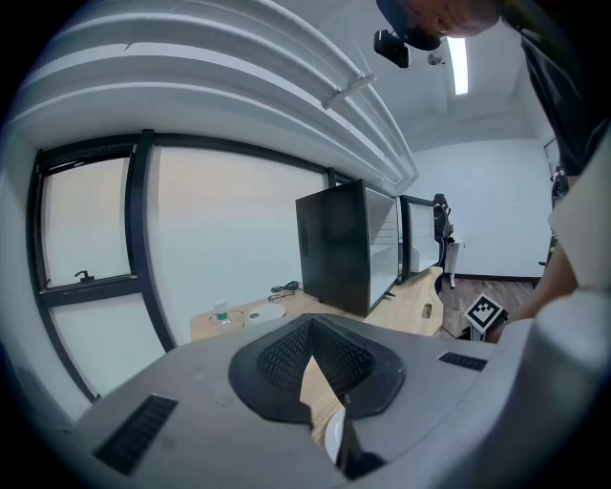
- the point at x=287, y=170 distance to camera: 48.3 in
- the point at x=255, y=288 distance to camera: 40.2 in
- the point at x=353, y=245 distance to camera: 18.5 in
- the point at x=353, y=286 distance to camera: 19.3 in
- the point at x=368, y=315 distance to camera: 19.4 in
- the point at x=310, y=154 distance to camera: 48.1 in
